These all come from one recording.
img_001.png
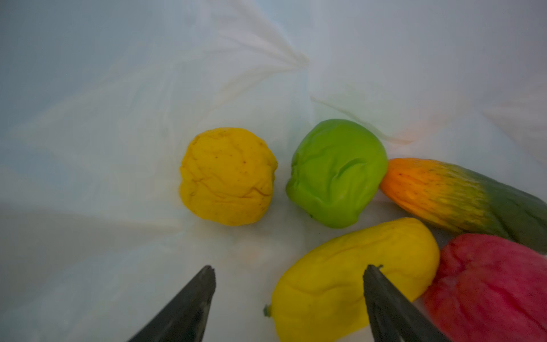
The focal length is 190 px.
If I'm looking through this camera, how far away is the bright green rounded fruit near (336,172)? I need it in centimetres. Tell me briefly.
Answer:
Depth: 12.3 centimeters.
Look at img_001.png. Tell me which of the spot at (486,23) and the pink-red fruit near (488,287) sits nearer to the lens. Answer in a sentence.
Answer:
I'd say the pink-red fruit near (488,287).
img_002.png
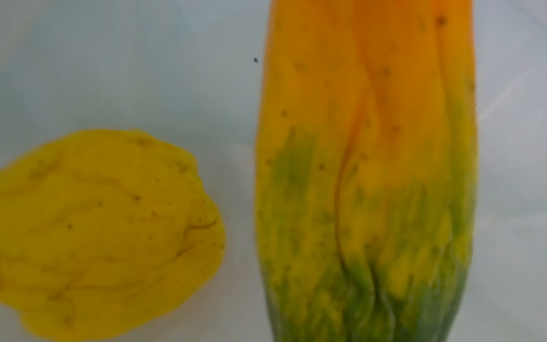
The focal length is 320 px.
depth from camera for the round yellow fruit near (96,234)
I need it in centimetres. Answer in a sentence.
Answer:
It's roughly 11.9 centimeters from the lens.
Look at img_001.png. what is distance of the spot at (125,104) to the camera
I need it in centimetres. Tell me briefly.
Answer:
23.6 centimeters, roughly.
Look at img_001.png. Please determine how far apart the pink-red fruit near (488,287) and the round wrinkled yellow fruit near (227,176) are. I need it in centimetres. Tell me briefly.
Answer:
Looks like 15.3 centimeters.
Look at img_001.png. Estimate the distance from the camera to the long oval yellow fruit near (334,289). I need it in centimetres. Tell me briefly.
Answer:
Somewhere near 11.0 centimeters.
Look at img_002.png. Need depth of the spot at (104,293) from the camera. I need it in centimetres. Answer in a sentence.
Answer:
I'd estimate 12.4 centimeters.
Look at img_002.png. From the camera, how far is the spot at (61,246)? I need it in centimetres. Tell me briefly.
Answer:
Roughly 11.7 centimeters.
